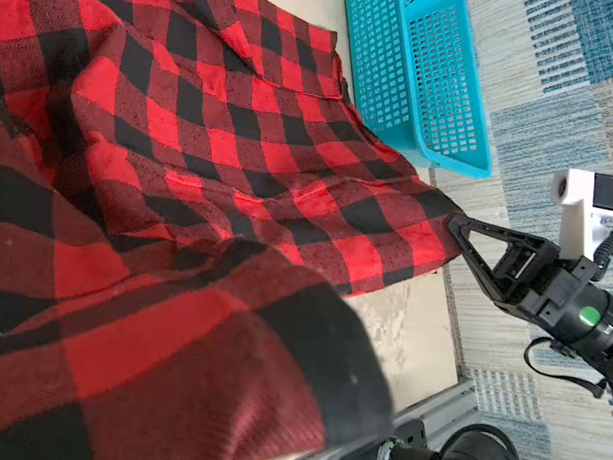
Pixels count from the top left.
[request] Say the depth of the shirt at pixel x=81, y=100. Give it in metres. Leave out the unit.
[reply] 0.292
[request] camera to the point at x=213, y=35 distance pls
Give it in metres. Leave out the unit.
[reply] 0.454
[request] For this image, determine the depth of the point at x=499, y=144. Give it in metres. Leave out the unit.
[reply] 0.864
[request] Which is more close to camera, the point at x=434, y=395 or the point at x=29, y=99?
[reply] point at x=29, y=99
[request] Any idea how far the shirt at pixel x=81, y=100 is from the point at x=434, y=395? Give it in metres. Leave out the unit.
[reply] 0.687
[request] What's the range from the camera to the point at x=416, y=147? Give it in metres. Leave out the unit.
[reply] 0.622
